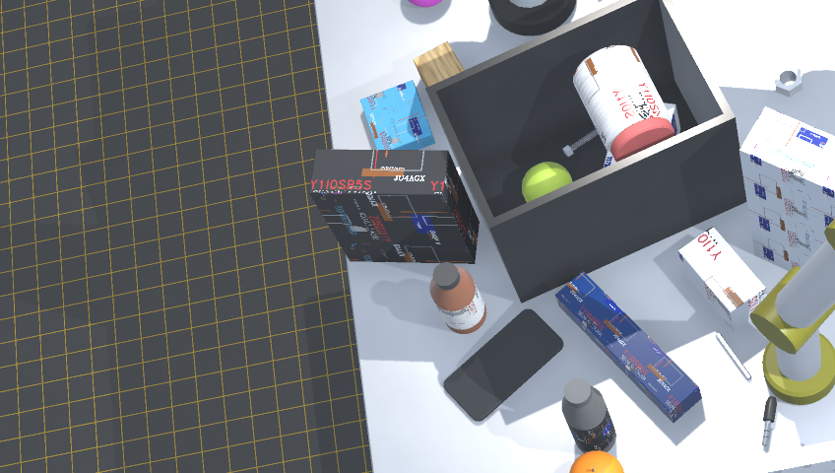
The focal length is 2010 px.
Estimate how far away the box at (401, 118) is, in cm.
259.5
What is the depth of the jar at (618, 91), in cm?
232.9
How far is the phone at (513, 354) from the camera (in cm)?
241.9
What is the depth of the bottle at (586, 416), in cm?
224.9
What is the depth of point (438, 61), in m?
2.546
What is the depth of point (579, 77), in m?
2.315
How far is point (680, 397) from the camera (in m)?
2.307
